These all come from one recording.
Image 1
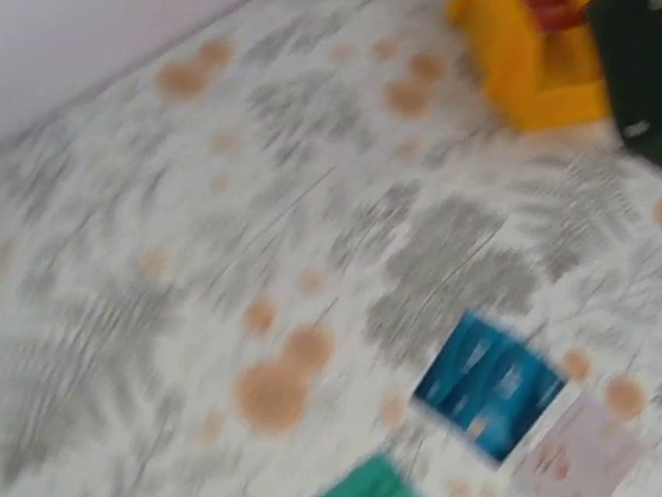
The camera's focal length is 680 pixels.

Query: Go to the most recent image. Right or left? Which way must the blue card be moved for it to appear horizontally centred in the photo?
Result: left
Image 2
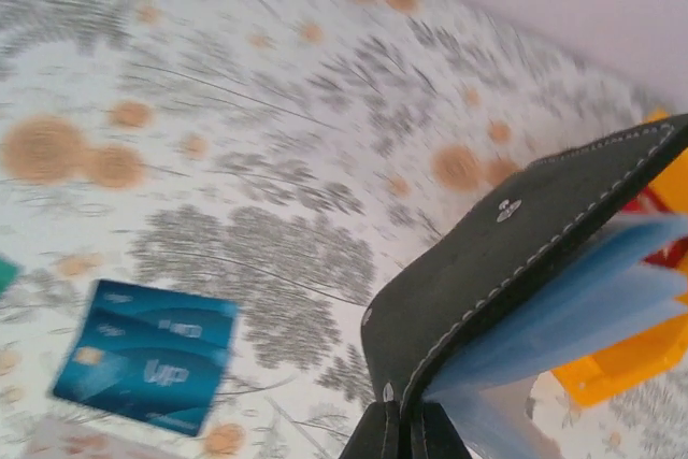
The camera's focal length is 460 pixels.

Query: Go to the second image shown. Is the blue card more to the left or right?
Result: left
